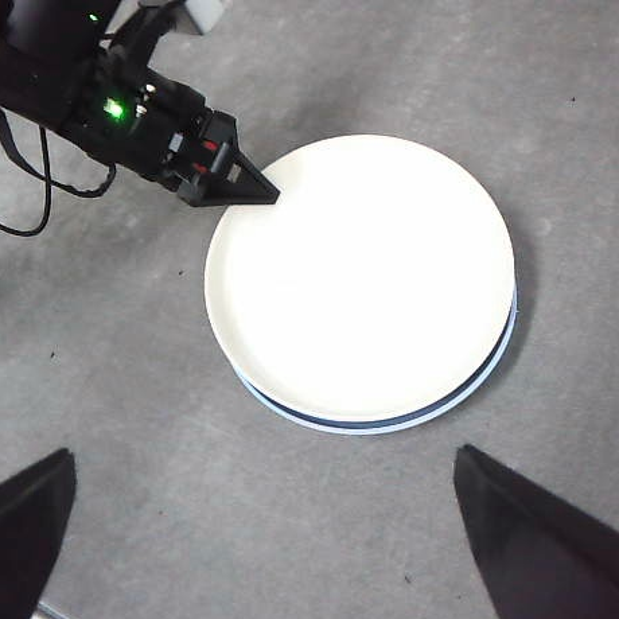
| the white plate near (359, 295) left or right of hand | Right |
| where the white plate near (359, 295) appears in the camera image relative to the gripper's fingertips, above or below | Above |
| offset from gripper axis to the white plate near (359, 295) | 0.065 m to the right, then 0.063 m down |
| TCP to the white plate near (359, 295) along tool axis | 0.294 m |
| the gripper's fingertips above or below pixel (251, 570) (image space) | Above |
